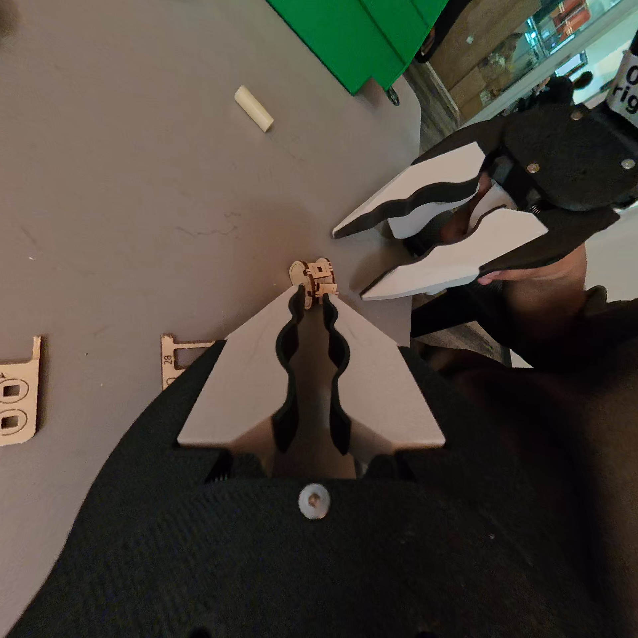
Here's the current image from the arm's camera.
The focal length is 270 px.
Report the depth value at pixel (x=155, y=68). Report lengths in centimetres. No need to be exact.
14 centimetres
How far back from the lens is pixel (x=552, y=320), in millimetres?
262 millimetres
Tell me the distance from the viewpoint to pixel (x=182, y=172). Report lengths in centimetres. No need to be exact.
14 centimetres
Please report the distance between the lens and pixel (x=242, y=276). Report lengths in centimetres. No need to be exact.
14 centimetres
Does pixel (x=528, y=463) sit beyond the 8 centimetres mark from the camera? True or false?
true
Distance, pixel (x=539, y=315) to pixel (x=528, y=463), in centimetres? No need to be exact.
15 centimetres
